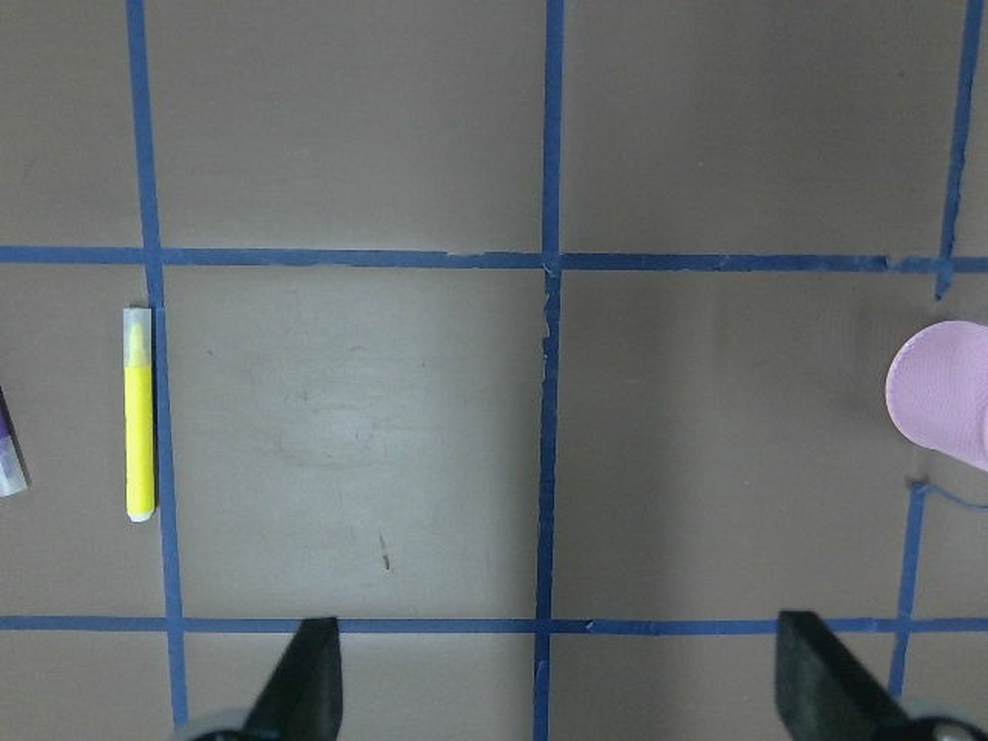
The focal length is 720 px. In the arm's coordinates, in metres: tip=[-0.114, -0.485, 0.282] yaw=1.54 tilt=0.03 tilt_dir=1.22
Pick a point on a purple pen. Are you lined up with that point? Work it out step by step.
Purple pen: pixel (11, 477)
Where the gripper would land: (510, 409)
Error right in the image ≈ -0.311 m
Error up in the image ≈ -0.034 m
Image right, in the arm's axes = (cos(yaw), sin(yaw)) = (cos(1.54), sin(1.54)) = (0.031, 1.000)
Image up, in the arm's axes = (-sin(yaw), cos(yaw)) = (-1.000, 0.031)
Move = error right * image right + error up * image up = -0.311 * (0.031, 1.000) + (-0.034) * (-1.000, 0.031) = (0.024, -0.312) m
Goal = tip + move = (-0.114, -0.485) + (0.024, -0.312) = (-0.090, -0.797) m
Length of the move = sqrt(0.024^2 + (-0.312)^2) = 0.313 m
Lined up (within 0.02 m)? 0.313 >= 0.02, so no
